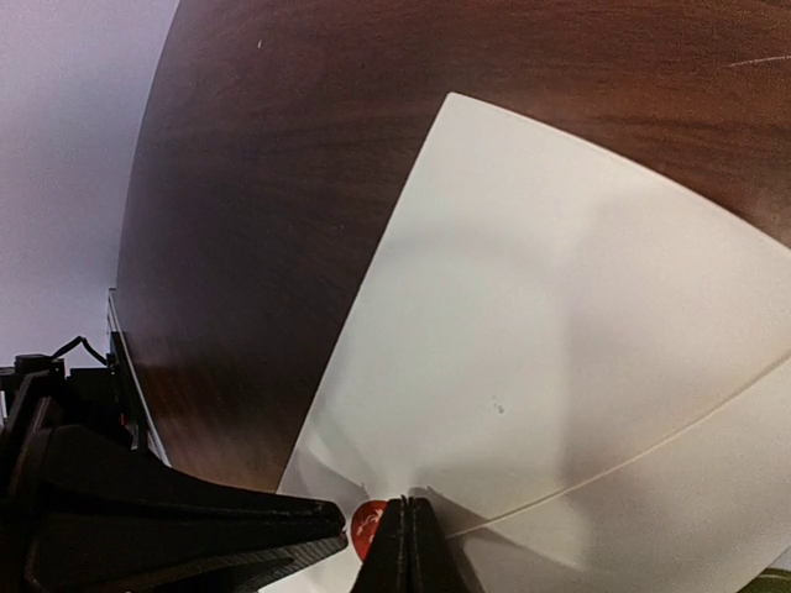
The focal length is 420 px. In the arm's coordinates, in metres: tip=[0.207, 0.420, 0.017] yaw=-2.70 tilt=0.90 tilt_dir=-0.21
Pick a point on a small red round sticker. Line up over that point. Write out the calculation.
Small red round sticker: pixel (366, 518)
Where the gripper would land: (424, 511)
Error right in the picture ≈ -0.019 m
Error up in the picture ≈ -0.007 m
Picture right, in the arm's axes = (cos(yaw), sin(yaw)) = (cos(-2.70), sin(-2.70)) = (-0.904, -0.427)
Picture up, in the arm's axes = (-sin(yaw), cos(yaw)) = (0.427, -0.904)
Move = error right × picture right + error up × picture up = -0.019 × (-0.904, -0.427) + (-0.007) × (0.427, -0.904) = (0.014, 0.014) m
Target = tip + move = (0.207, 0.420) + (0.014, 0.014) = (0.221, 0.434) m
Distance to move = √(0.014² + 0.014²) = 0.01980 m
Already lined up (within 0.02 m)? 0.01980 < 0.02, so yes
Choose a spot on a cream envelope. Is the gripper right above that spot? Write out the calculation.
Cream envelope: pixel (561, 315)
Where the gripper would land: (424, 511)
Error right in the picture ≈ 0.036 m
Error up in the picture ≈ 0.048 m
Picture right, in the arm's axes = (cos(yaw), sin(yaw)) = (cos(-2.70), sin(-2.70)) = (-0.904, -0.427)
Picture up, in the arm's axes = (-sin(yaw), cos(yaw)) = (0.427, -0.904)
Move = error right × picture right + error up × picture up = 0.036 × (-0.904, -0.427) + 0.048 × (0.427, -0.904) = (-0.012, -0.059) m
Target = tip + move = (0.207, 0.420) + (-0.012, -0.059) = (0.195, 0.361) m
Distance to move = √((-0.012)² + (-0.059)²) = 0.060 m
Lined up (within 0.02 m)? 0.060 ≥ 0.02, so no
